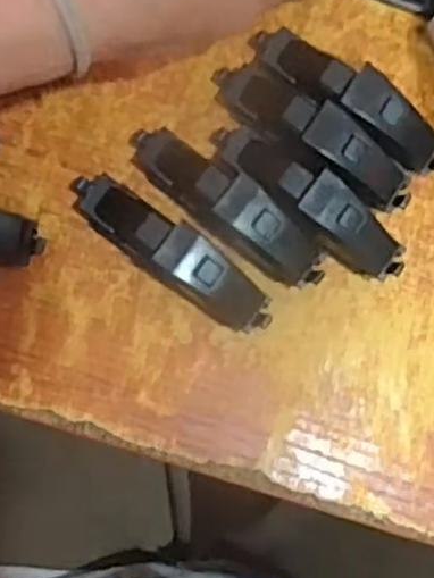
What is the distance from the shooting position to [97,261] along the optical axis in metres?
0.30

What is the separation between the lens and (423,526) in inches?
11.89

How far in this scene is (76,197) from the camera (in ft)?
0.98

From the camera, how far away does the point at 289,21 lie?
315 millimetres

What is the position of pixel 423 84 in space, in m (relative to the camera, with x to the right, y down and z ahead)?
(0.081, -0.080, 0.319)

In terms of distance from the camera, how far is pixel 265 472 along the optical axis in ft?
0.97

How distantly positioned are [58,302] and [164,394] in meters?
0.05

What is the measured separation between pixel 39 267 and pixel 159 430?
7.3 centimetres

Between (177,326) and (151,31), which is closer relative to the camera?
(151,31)

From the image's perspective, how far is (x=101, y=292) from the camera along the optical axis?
298 millimetres

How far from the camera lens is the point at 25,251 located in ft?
0.93

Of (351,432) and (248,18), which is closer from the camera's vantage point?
(248,18)

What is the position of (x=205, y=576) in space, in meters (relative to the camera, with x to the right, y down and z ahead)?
(-0.007, 0.155, 0.427)

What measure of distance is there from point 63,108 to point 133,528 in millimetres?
250

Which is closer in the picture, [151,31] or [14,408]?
[151,31]

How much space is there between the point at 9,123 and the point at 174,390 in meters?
0.11

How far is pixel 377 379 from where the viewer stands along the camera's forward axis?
0.30m

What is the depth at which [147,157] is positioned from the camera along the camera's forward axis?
0.986ft

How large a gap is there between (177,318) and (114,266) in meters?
0.03

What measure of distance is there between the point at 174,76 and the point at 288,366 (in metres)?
0.12

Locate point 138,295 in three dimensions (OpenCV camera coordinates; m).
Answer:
(-0.029, 0.003, 0.299)
